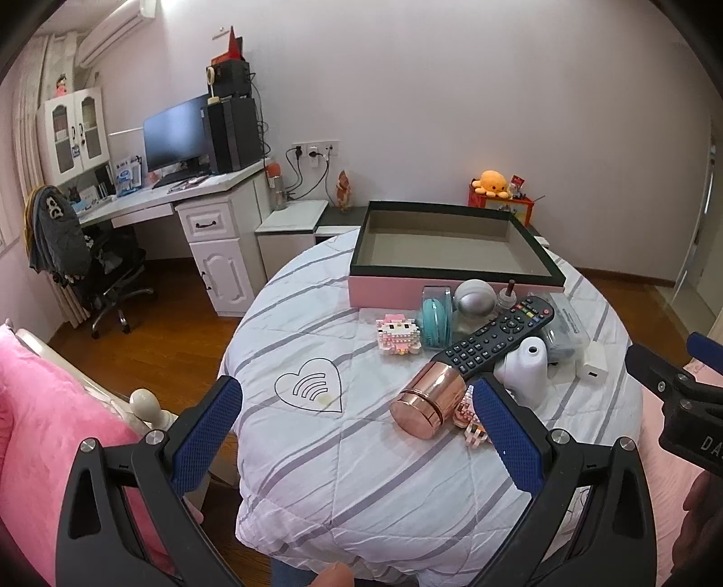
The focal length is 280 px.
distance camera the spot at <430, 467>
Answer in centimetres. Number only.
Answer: 18
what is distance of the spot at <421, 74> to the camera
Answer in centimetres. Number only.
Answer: 105
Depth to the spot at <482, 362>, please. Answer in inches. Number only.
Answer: 9
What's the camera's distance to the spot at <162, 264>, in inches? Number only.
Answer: 76
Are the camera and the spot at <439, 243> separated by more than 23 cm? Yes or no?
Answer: Yes
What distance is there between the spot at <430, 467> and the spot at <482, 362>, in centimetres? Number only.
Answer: 11
